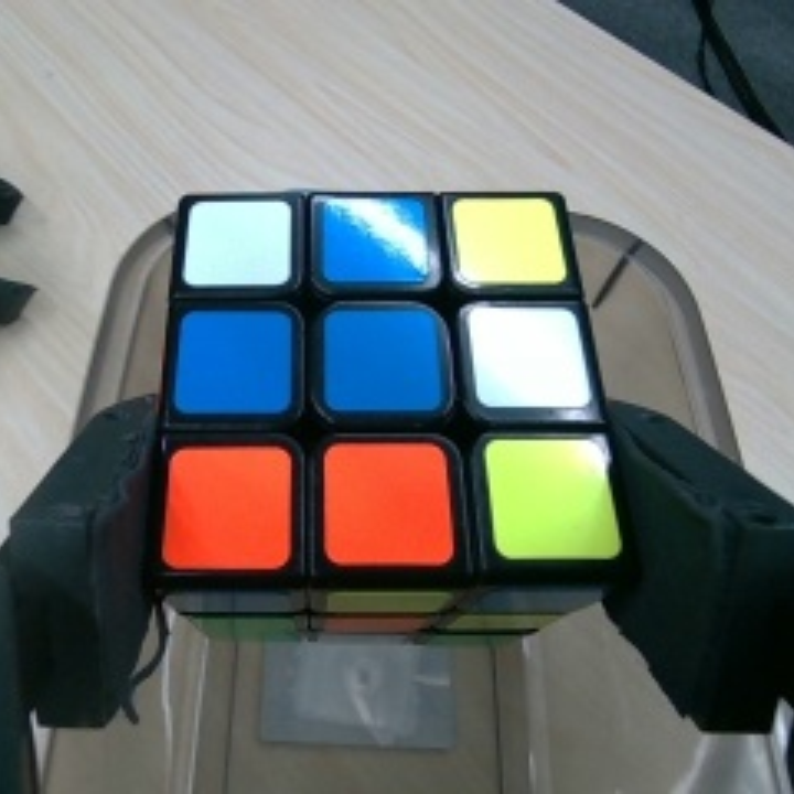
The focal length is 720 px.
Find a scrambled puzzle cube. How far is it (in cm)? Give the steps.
Position in the image: (388, 398)
Endpoints: (163, 416), (603, 416)
Size in pixels = 603 - 163 = 440 px
Real size ≈ 5.4 cm
Distance = focal length · real size / size in pixels = 720 · 5.4 / 440 = 8.8 cm
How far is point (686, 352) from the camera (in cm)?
19.2
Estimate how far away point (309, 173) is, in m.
0.399
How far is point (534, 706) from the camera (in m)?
0.270
